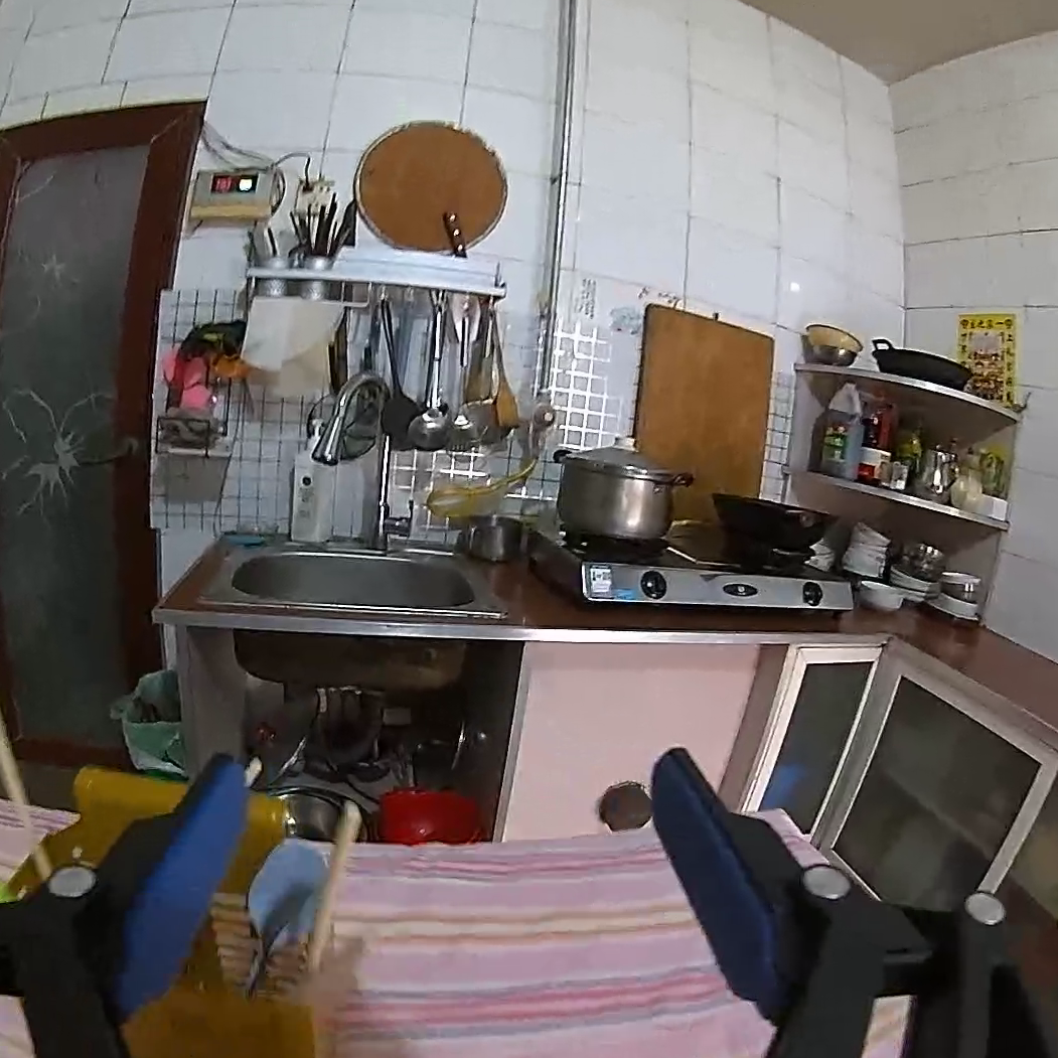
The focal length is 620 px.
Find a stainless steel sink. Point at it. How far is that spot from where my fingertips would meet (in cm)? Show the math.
Where the fingertips would meet: at (450, 759), depth ≈ 12.9 cm
Stainless steel sink: at (353, 582), depth ≈ 119.0 cm
Forward = object depth − fingertip depth = 119.0 − 12.9 = 106.1 cm
Right of the fingertips ≈ -17.8 cm
Down from the fingertips ≈ -4.8 cm
Straight-line distance = √(forward² + right² + down²) = √(106.1² + (-17.8)² + (-4.8)²) = 107.7 cm
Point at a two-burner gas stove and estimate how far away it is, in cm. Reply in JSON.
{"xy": [696, 582], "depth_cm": 113.5}
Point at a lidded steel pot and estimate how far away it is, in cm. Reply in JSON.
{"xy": [615, 501], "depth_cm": 117.1}
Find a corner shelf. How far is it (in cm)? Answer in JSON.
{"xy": [907, 451], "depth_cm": 143.6}
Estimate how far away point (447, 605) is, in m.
1.106
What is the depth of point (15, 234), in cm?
115.1
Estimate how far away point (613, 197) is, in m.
1.360
